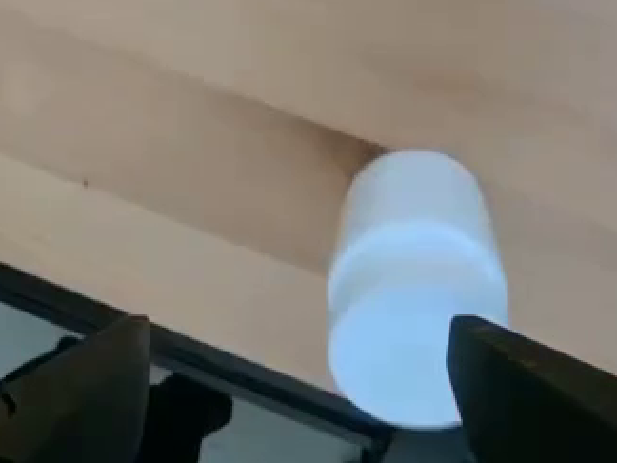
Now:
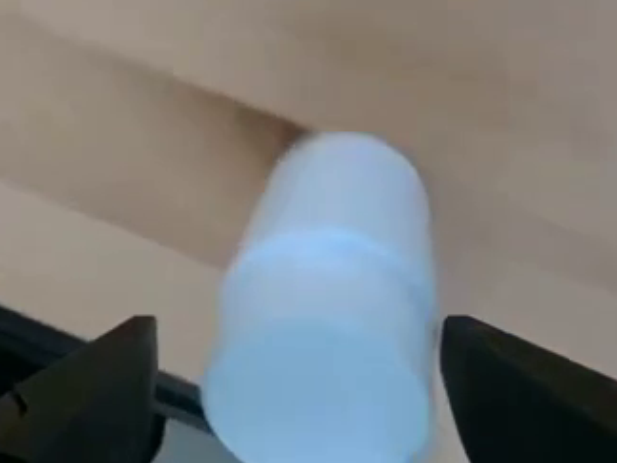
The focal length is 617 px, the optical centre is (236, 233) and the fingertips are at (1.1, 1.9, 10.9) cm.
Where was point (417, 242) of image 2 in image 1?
[487, 232]
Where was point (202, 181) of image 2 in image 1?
[293, 195]
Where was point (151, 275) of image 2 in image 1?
[249, 279]
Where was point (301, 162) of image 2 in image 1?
[381, 175]
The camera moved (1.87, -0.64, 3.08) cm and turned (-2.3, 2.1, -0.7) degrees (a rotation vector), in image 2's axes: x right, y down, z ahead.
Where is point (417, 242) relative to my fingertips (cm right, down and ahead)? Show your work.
In image 1: (487, 232)
Lens distortion: small
Without the rotation = (487, 232) rotated by (2.3, -2.1, 0.7) degrees = (461, 210)
Shift in x = 461 - 417 = 44 px
Pixels from centre = 461 - 236 = 225 px
Depth = (focal length × move right - pixels from centre × move ahead) / shift = (617 × 1.87 - 225 × 3.08) / 44 = (1153.79 - 693) / 44 = 460.79 / 44 = 10.5 cm
Right of the camera = (x - centre x) × depth / focal length = (417 - 236) × 10.5 / 617 = 3.1 cm
Down from the camera = (y - centre y) × depth / focal length = (242 - 233) × 10.5 / 617 = 0.2 cm
From the fingertips = (right, down, depth) - fingertips = (3.1, 0.2, 10.5) - (1.1, 1.9, 10.9) = (2.0, -1.7, -0.4) cm
If I closed now, would that point be between the fingertips? maybe
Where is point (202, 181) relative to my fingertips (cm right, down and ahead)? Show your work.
In image 1: (293, 195)
Lens distortion: small
Without the rotation = (293, 195) rotated by (2.3, -2.1, 0.7) degrees = (271, 171)
Shift in x = 271 - 202 = 69 px
Pixels from centre = 271 - 236 = 35 px
Depth = (focal length × move right - pixels from centre × move ahead) / shift = (617 × 1.87 - 35 × 3.08) / 69 = (1153.79 - 107.8) / 69 = 1045.99 / 69 = 15.2 cm
Right of the camera = (x - centre x) × depth / focal length = (202 - 236) × 15.2 / 617 = -0.8 cm
Down from the camera = (y - centre y) × depth / focal length = (181 - 233) × 15.2 / 617 = -1.3 cm
From the fingertips = (right, down, depth) - fingertips = (-0.8, -1.3, 15.2) - (1.1, 1.9, 10.9) = (-1.9, -3.2, 4.3) cm
If I closed now, would that point be between the fingertips? no
